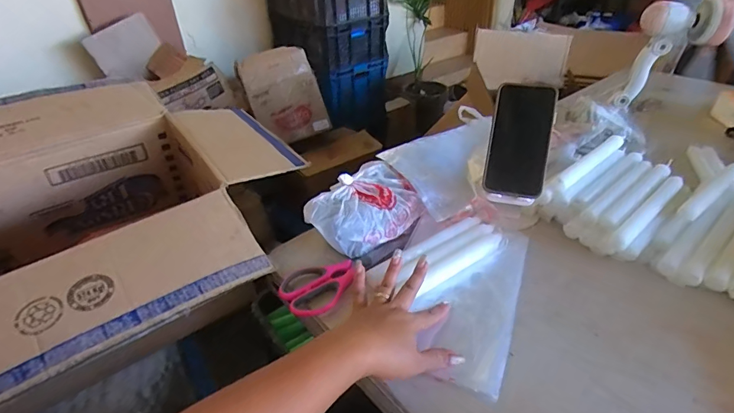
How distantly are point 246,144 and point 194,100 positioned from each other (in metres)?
0.884

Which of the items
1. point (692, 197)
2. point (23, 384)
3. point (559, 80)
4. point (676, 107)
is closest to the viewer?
point (23, 384)

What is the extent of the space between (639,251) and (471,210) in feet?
0.713

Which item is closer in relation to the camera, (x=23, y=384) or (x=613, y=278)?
(x=23, y=384)

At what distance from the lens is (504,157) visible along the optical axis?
61.0 cm

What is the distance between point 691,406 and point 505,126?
391mm

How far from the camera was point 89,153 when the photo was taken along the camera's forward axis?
770 millimetres

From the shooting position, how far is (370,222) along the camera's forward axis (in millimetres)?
568

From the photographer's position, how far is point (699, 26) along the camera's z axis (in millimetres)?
717

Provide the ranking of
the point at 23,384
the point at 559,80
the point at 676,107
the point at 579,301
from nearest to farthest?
the point at 23,384 → the point at 579,301 → the point at 676,107 → the point at 559,80

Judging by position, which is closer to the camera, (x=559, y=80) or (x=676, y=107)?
(x=676, y=107)

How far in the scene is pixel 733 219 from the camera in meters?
0.555

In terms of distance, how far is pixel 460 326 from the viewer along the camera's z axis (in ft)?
1.565

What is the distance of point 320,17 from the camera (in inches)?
71.49

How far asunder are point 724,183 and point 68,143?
1.084 meters

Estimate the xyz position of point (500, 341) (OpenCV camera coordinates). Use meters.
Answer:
(0.148, 0.149, 0.460)

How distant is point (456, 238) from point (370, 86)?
1.650 m

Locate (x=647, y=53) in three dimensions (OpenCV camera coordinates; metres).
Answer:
(0.514, -0.280, 0.765)

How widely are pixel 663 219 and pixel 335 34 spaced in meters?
1.621

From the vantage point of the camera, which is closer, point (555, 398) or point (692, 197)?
point (555, 398)

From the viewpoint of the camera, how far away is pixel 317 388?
1.194ft

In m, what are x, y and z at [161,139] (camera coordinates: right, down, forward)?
(-0.411, -0.134, 0.832)

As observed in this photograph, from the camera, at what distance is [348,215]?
55.8cm
